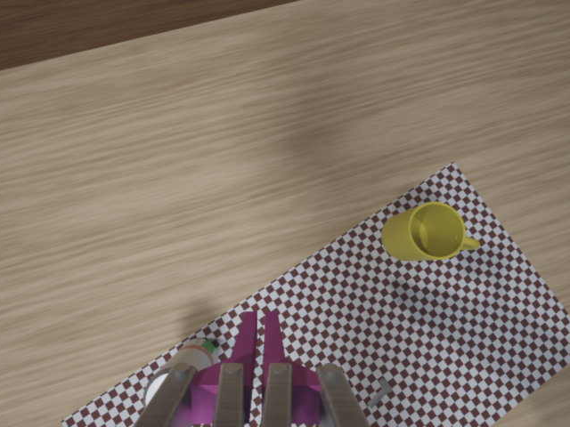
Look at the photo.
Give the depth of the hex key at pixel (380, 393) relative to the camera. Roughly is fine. 43 cm
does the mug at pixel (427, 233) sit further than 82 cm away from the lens Nope
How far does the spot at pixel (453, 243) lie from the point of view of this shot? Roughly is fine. 40 cm
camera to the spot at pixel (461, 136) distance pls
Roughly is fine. 50 cm
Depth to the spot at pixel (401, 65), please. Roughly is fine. 52 cm
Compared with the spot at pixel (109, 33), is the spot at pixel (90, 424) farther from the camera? Nope
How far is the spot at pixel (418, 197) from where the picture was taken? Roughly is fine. 48 cm
